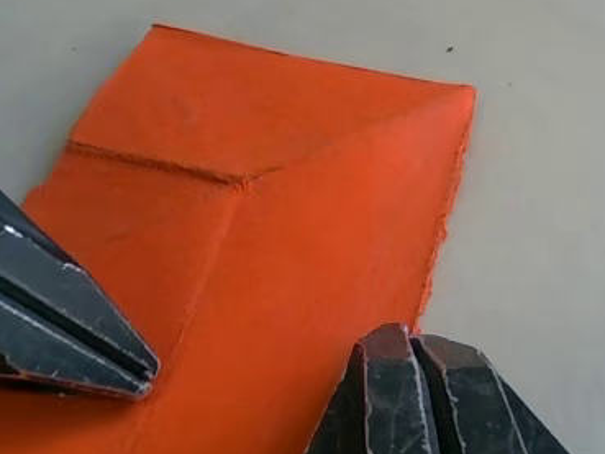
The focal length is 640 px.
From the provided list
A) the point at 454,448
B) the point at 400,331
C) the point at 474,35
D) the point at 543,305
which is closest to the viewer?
the point at 454,448

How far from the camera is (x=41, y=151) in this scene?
146 mm

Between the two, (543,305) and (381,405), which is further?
(543,305)

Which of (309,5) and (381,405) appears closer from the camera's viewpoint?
(381,405)

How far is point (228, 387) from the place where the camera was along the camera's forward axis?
0.101 meters

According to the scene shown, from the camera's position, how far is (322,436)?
7.2cm

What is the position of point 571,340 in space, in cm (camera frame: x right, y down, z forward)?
(4.7, 2.0, 10.8)

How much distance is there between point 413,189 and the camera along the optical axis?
0.414ft

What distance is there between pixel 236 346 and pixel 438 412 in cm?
4.4

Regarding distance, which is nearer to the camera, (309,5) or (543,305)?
(543,305)

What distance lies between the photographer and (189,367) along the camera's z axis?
0.103 m

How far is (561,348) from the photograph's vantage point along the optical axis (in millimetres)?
107

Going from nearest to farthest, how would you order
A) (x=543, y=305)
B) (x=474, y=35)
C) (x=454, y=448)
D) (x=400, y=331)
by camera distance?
(x=454, y=448)
(x=400, y=331)
(x=543, y=305)
(x=474, y=35)

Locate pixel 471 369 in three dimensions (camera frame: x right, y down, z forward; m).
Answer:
(0.020, 0.017, 0.074)

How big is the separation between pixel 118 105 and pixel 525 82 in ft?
0.304

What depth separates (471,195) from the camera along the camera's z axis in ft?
0.428

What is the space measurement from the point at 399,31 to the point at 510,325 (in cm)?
8.5

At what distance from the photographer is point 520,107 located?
0.477 ft

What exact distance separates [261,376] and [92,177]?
0.182 ft

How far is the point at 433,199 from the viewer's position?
4.95 inches

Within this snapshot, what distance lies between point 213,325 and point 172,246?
0.060ft

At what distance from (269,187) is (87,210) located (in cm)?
3.4

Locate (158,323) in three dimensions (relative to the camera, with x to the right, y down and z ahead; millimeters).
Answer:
(-24, 16, 108)
